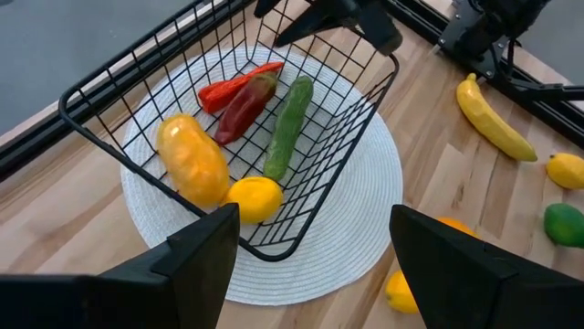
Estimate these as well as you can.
Has point (233, 139) got more than 500 mm of space between it and the camera? Answer yes or no. no
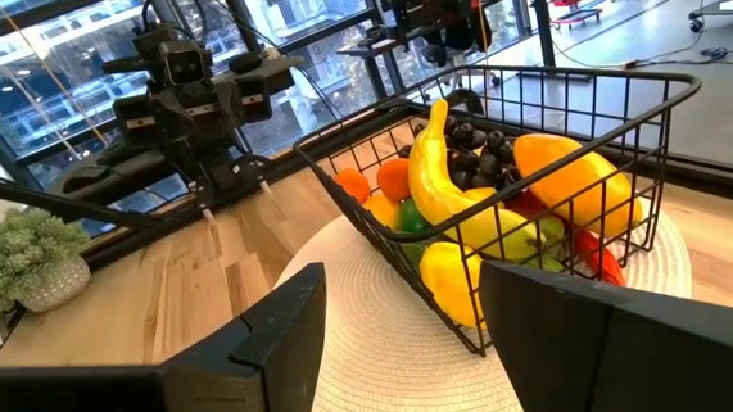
Has point (322, 3) got more than 1400 mm of space between it and the camera? Answer yes or no. yes
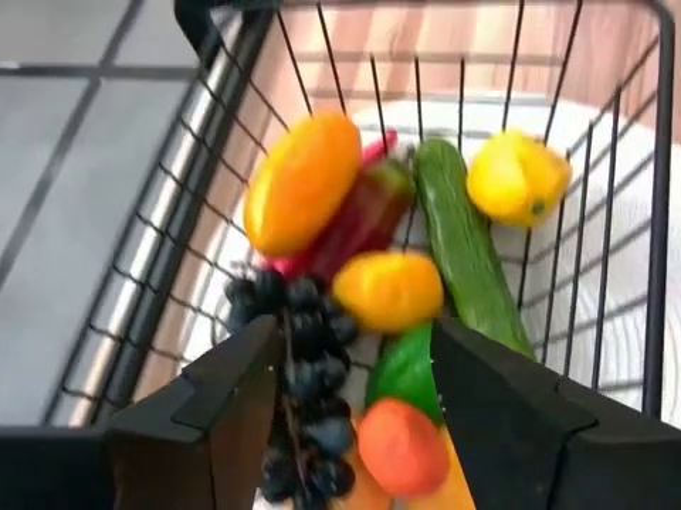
Has point (217, 109) got more than 300 mm of space between it and the camera? Answer yes or no. yes
